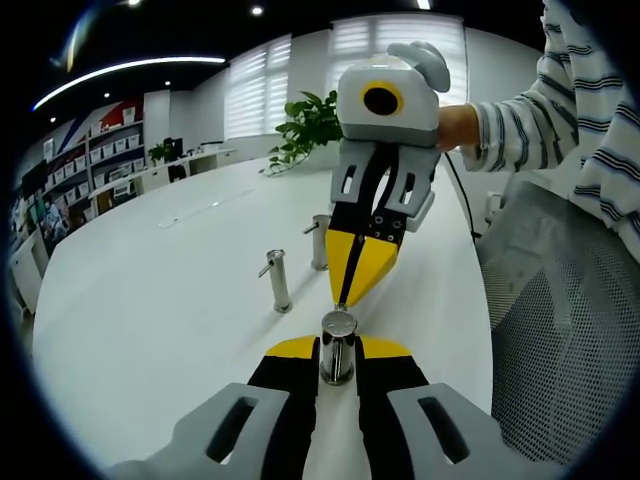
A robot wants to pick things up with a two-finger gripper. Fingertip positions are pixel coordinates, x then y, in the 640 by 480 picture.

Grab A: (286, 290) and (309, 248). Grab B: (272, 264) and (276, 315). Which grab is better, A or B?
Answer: B

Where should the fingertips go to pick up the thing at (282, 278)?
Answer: [[255, 286], [299, 281]]

